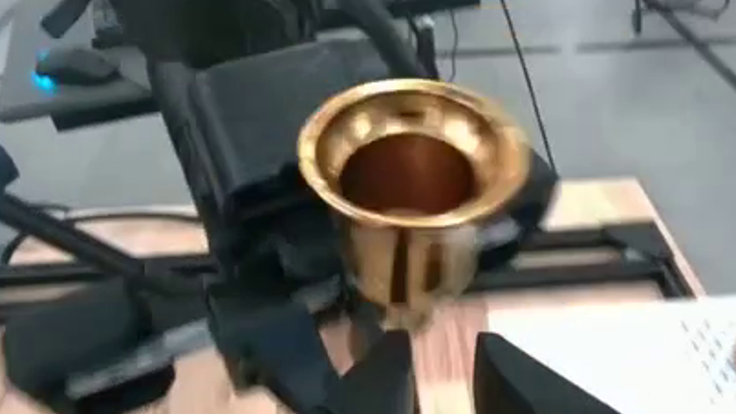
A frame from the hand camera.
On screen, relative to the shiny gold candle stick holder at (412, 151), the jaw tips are lower.
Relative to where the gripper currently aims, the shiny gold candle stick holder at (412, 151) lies 6 mm to the left and 34 mm up.
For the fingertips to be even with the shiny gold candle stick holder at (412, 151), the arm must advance 17 mm.
